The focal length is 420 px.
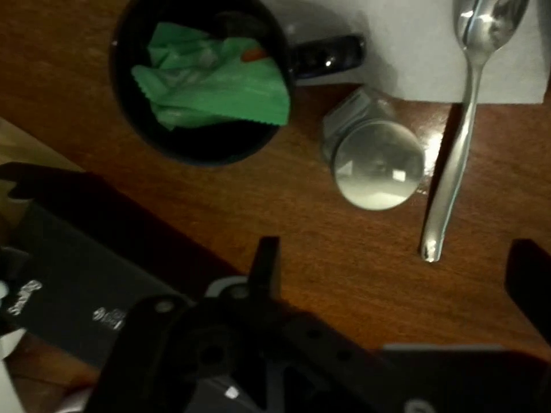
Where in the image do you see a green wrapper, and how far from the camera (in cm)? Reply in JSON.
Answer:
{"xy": [217, 91], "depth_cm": 19.5}

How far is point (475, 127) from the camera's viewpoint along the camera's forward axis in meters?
0.281

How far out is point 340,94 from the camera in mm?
280

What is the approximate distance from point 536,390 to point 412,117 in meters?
0.233

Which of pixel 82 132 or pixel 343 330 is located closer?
pixel 82 132

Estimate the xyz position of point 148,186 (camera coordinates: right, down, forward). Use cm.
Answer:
(-9.1, -1.5, 31.5)

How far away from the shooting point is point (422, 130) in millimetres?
283

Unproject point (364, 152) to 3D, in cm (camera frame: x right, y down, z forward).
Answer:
(4.0, -2.4, 18.7)

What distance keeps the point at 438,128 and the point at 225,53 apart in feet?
0.515

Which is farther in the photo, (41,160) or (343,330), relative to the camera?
(343,330)

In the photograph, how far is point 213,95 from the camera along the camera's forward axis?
195mm

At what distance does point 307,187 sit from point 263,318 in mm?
208

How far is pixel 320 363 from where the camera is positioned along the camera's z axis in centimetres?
8.2

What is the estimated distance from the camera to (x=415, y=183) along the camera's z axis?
191 mm

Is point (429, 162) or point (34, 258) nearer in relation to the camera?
point (34, 258)

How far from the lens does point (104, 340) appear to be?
0.930ft

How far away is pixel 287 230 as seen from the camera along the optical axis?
319 millimetres

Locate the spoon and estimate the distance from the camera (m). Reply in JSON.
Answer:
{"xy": [456, 154], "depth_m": 0.281}

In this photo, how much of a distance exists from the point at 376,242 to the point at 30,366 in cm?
31.7
